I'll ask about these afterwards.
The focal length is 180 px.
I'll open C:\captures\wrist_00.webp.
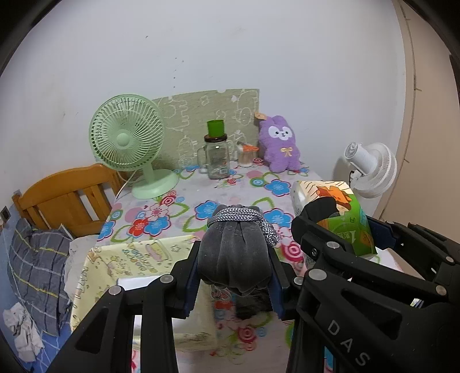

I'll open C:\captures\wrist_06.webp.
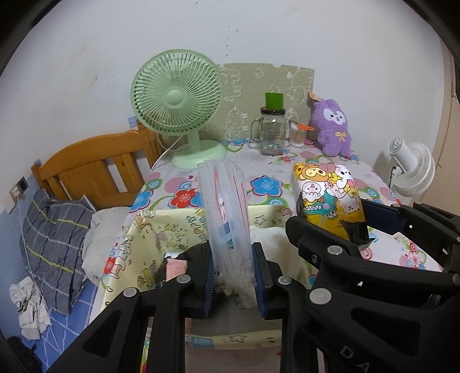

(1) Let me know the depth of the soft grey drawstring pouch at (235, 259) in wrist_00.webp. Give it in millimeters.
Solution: 94 millimeters.
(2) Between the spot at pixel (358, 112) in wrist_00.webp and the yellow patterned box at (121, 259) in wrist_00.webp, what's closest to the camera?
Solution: The yellow patterned box at (121, 259) in wrist_00.webp.
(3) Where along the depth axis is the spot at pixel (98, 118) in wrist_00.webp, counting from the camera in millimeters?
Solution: 311 millimeters.
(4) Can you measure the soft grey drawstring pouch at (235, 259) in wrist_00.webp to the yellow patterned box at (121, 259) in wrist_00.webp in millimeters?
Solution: 257 millimeters.
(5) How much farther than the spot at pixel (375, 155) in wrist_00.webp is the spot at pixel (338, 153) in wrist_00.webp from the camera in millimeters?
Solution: 166 millimeters.
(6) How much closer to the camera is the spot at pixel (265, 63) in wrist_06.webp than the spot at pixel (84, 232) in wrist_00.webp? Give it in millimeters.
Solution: 250 millimeters.
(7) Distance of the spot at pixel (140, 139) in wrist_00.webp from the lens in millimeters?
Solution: 379 millimeters.
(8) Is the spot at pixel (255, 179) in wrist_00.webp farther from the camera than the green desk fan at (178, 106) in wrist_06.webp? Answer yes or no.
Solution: Yes.
